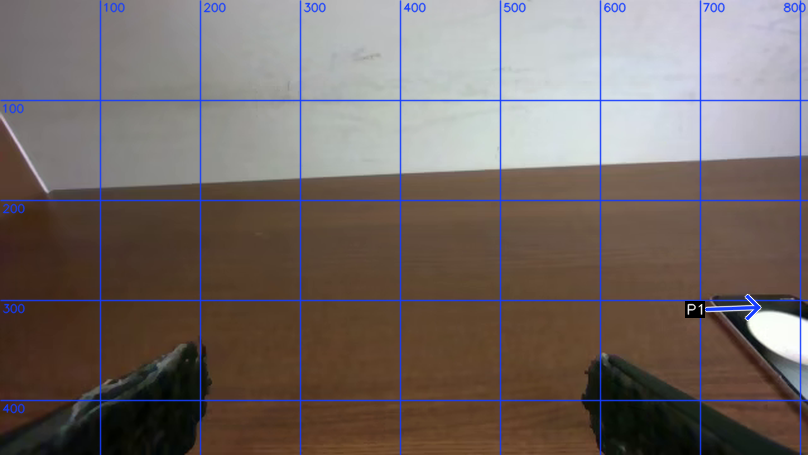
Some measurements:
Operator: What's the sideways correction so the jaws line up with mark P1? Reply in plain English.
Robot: Taken left-right from the claw, mark P1 is located 12 inches right.
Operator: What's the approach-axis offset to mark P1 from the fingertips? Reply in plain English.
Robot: Mark P1 lies ahead of the gripper tips, along the gripper axis, by 8 inches.
